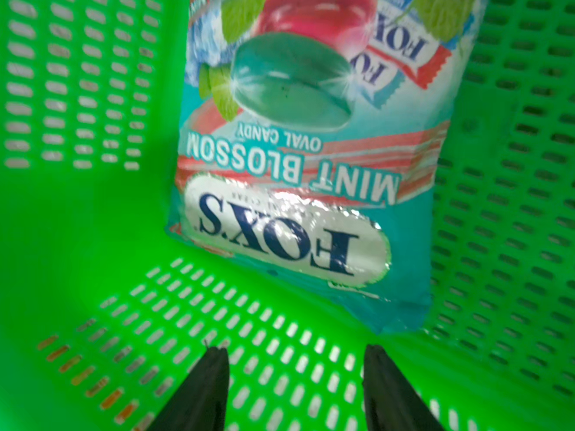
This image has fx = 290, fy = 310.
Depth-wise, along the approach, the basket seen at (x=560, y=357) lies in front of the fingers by 1.5 centimetres.
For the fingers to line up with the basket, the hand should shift 10.5 centimetres right.
